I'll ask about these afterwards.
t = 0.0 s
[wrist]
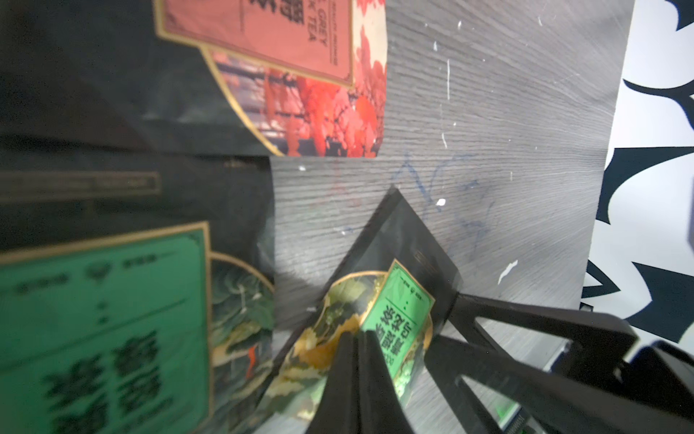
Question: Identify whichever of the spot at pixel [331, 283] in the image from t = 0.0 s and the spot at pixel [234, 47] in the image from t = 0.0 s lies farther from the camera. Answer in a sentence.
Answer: Between the spot at pixel [234, 47] in the image from t = 0.0 s and the spot at pixel [331, 283] in the image from t = 0.0 s, the one that lies farther from the camera is the spot at pixel [331, 283] in the image from t = 0.0 s.

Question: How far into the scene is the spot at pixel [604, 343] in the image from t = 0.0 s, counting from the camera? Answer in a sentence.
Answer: Measured from the camera, the spot at pixel [604, 343] in the image from t = 0.0 s is 0.106 meters away.

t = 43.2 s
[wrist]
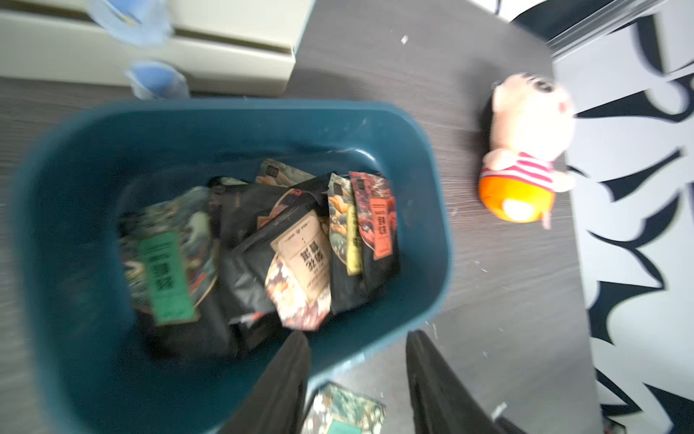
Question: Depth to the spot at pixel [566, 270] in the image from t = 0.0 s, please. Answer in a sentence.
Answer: Seen from the camera, the spot at pixel [566, 270] in the image from t = 0.0 s lies at a depth of 0.309 meters.

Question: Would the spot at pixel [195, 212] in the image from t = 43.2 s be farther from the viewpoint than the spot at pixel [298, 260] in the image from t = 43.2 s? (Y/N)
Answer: N

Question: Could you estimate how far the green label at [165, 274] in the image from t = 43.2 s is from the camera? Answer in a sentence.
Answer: The distance between the camera and the green label at [165, 274] in the image from t = 43.2 s comes out to 0.138 meters.

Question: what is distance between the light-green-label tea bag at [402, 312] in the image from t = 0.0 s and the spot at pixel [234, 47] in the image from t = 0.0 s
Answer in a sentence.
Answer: The estimated distance from the spot at pixel [234, 47] in the image from t = 0.0 s to the light-green-label tea bag at [402, 312] in the image from t = 0.0 s is 0.102 meters.

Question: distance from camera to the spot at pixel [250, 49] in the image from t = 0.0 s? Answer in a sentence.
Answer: The distance between the lens and the spot at pixel [250, 49] in the image from t = 0.0 s is 0.057 meters.

